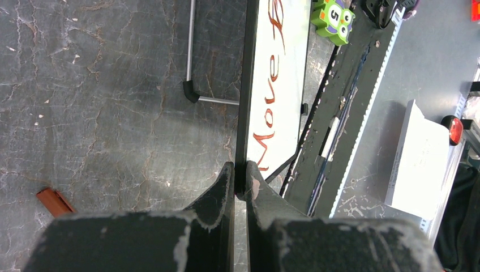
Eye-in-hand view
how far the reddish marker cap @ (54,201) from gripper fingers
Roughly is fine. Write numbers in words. Seven inches
